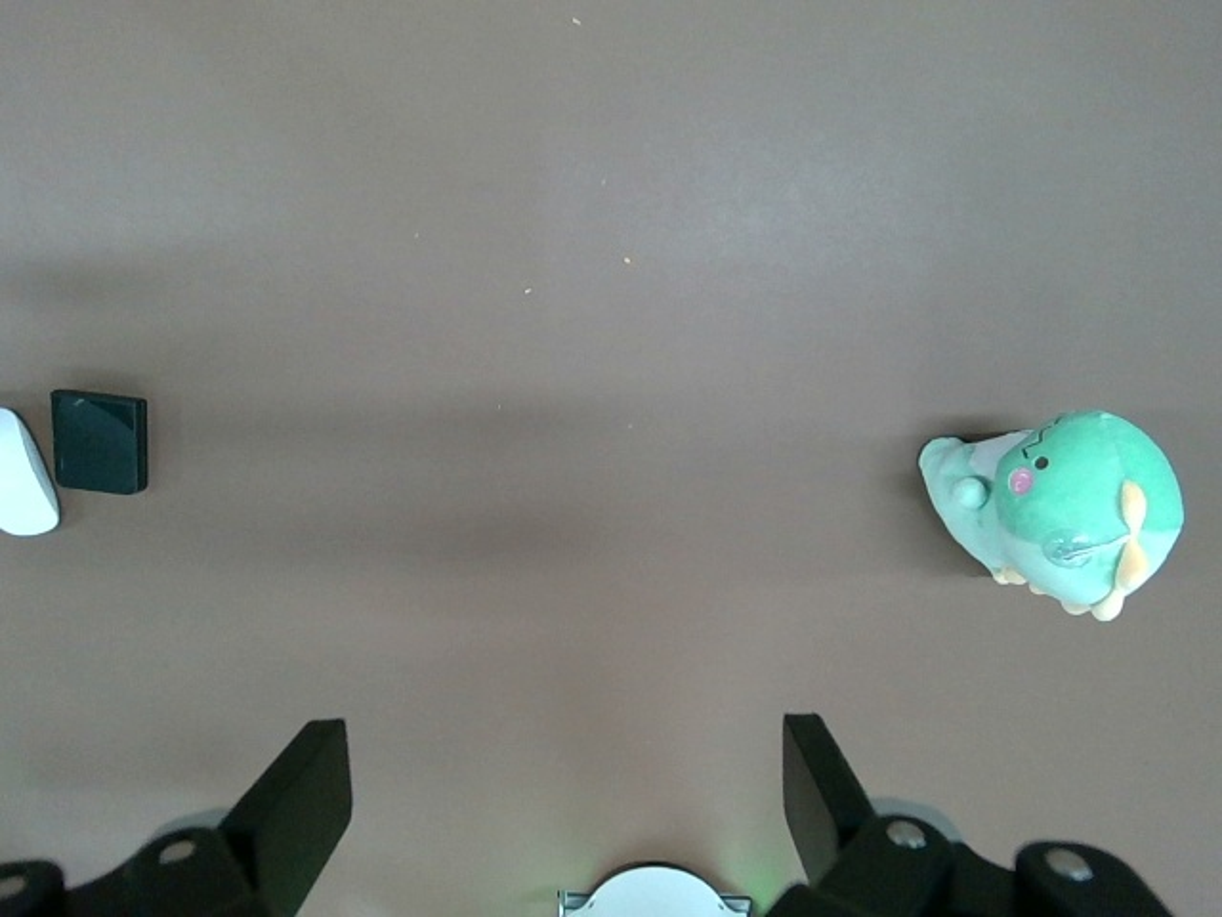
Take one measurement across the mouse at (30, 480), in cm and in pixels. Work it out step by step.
Real span ≈ 9.1 cm
Endpoints: (30, 434), (30, 535)
Apparent span = 535 - 434 = 101 px
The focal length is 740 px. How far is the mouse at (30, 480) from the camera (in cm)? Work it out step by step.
Distance = focal length · real span / apparent span = 740 · 9.1 / 101 = 66.7 cm
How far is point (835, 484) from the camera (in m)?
0.618
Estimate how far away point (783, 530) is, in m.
0.628
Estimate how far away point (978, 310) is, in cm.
58.3
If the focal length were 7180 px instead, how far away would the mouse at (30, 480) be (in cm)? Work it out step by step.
Distance = focal length · real span / apparent span = 7180 · 9.1 / 101 = 646.9 cm
